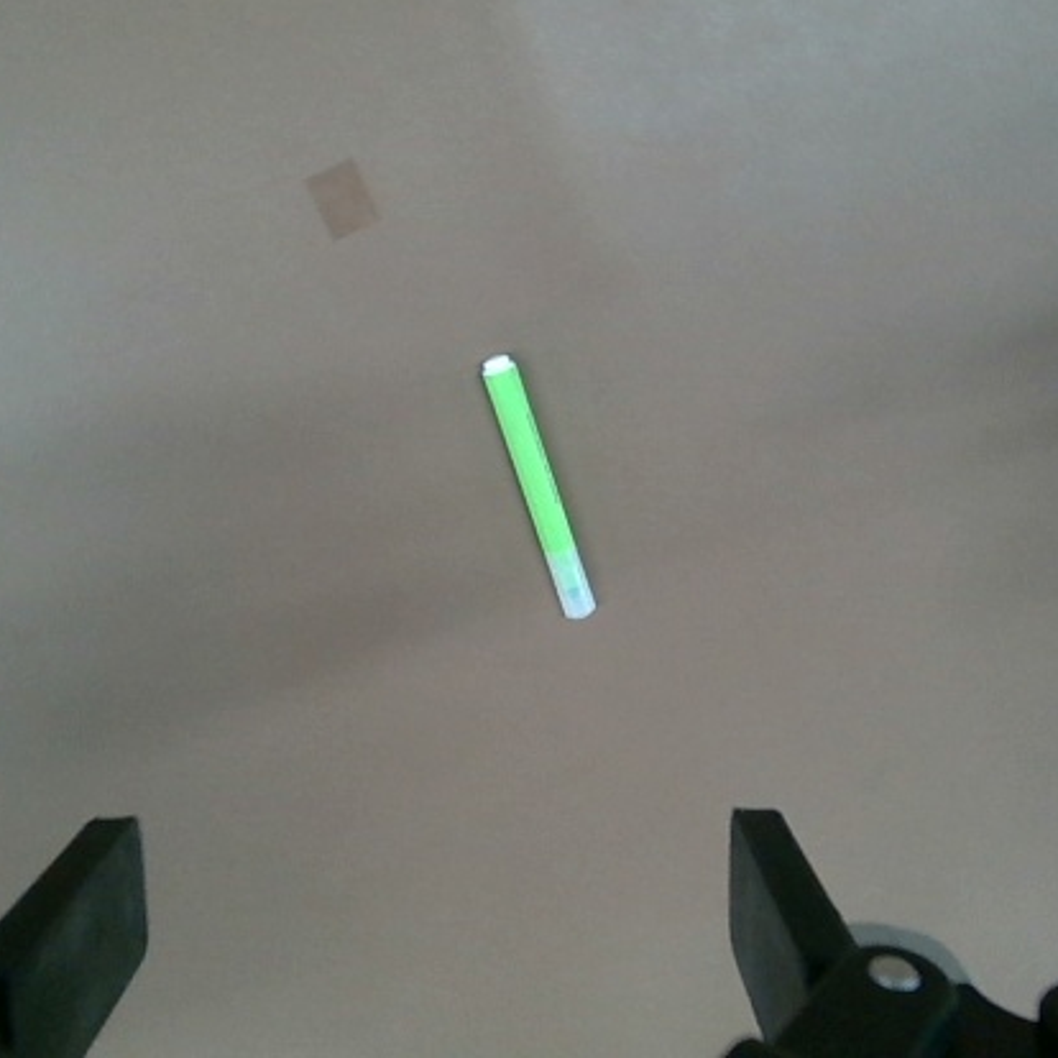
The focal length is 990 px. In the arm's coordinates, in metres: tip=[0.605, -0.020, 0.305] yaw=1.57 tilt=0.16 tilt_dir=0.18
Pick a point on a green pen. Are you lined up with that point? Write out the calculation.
Green pen: pixel (504, 387)
Spot straight below the gripper: (461, 428)
Gap right in the image ≈ 0.020 m
Gap up in the image ≈ 0.020 m
Image right, in the arm's axes = (cos(yaw), sin(yaw)) = (cos(1.57), sin(1.57)) = (0.001, 1.000)
Image up, in the arm's axes = (-sin(yaw), cos(yaw)) = (-1.000, 0.001)
Move = gap right × image right + gap up × image up = 0.020 × (0.001, 1.000) + 0.020 × (-1.000, 0.001) = (-0.020, 0.020) m
Target = tip + move = (0.605, -0.020) + (-0.020, 0.020) = (0.585, 0.000) m
Distance to move = √((-0.020)² + 0.020²) = 0.028 m
Lined up (within 0.02 m)? 0.028 ≥ 0.02, so no
